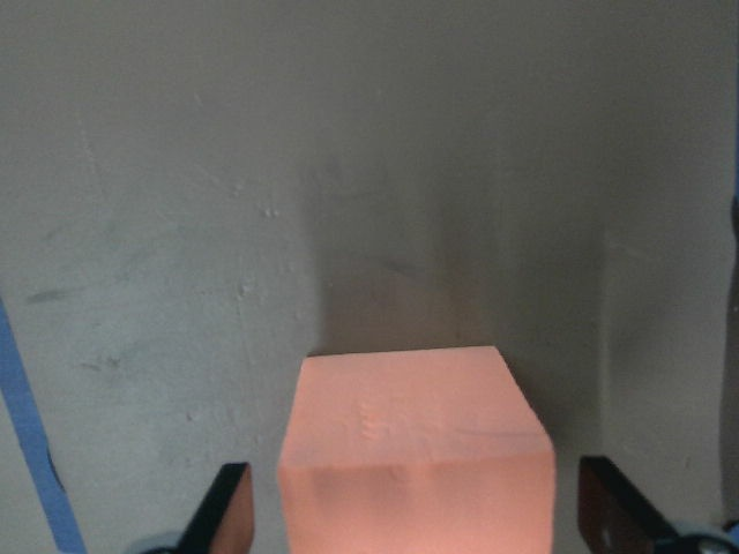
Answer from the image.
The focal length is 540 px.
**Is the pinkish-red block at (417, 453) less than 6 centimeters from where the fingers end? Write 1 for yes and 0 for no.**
1

